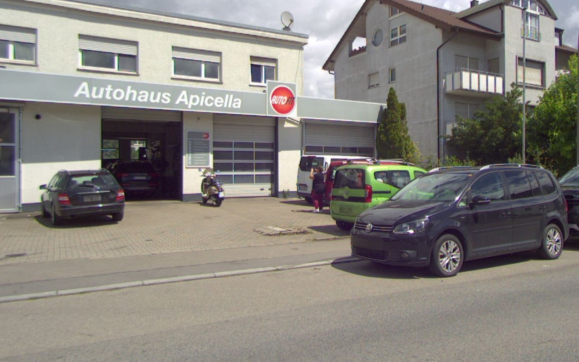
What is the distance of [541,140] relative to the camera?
20154 millimetres

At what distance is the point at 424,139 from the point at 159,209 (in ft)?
56.6

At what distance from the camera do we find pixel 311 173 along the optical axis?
15.6 metres

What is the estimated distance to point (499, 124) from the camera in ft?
69.4

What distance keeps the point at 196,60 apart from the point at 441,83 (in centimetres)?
1382

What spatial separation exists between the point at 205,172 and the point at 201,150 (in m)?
1.46

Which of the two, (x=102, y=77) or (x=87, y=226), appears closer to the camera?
(x=87, y=226)

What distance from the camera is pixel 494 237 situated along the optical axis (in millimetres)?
7056

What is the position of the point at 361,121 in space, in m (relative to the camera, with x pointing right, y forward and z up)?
(3.65, 22.52, 2.93)

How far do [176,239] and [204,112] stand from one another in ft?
32.0

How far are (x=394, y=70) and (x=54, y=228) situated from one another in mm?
22969

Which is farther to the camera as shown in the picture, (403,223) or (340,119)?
(340,119)

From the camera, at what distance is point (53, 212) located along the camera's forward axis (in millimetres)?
12428

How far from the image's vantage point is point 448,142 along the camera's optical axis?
2355 centimetres

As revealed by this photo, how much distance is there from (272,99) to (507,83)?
15.6m

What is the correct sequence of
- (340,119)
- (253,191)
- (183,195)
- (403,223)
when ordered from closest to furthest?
1. (403,223)
2. (183,195)
3. (253,191)
4. (340,119)

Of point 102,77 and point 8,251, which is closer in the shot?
point 8,251

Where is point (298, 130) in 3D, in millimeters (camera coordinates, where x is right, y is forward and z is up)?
(413, 20732, 2268)

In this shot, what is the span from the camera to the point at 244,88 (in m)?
19.0

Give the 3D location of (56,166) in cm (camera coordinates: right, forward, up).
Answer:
(-827, 1662, 50)

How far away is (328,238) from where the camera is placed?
32.5 ft

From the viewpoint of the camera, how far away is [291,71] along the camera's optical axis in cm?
2056

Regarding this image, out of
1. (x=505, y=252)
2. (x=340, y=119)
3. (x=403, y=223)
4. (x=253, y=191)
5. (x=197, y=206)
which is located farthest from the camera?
(x=340, y=119)
